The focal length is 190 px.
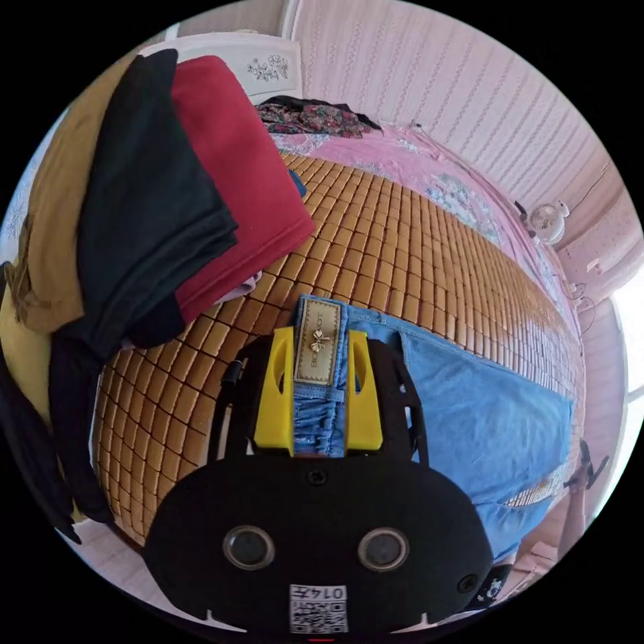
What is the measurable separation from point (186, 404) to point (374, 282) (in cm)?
32.4

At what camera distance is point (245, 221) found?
15.6 cm

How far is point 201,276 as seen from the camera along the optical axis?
14.7 cm

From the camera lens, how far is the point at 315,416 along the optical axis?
0.208m

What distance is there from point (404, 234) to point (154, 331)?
435mm

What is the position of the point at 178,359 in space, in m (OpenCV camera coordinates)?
(-0.197, 0.042, 0.207)

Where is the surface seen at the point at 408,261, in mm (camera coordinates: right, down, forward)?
(160, -125, 324)

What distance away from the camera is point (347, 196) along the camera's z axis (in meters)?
0.361

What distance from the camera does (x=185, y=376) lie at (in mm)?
203

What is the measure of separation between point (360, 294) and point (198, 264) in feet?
0.718

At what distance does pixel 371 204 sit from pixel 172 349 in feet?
1.522

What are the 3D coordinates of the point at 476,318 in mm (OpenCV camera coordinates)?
(316, -21, 316)

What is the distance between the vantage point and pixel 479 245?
0.417 meters

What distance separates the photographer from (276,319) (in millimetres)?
249

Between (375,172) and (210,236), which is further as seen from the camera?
(375,172)

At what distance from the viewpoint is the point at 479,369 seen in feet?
0.903

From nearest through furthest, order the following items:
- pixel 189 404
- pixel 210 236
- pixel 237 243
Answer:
pixel 210 236 < pixel 237 243 < pixel 189 404

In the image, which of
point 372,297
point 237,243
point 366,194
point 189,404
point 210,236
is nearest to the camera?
point 210,236

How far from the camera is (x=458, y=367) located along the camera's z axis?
0.269 m

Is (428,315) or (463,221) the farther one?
(463,221)

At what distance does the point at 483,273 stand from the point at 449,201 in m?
0.313

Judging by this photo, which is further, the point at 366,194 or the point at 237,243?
the point at 366,194

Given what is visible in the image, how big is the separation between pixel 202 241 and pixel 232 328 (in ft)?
0.470
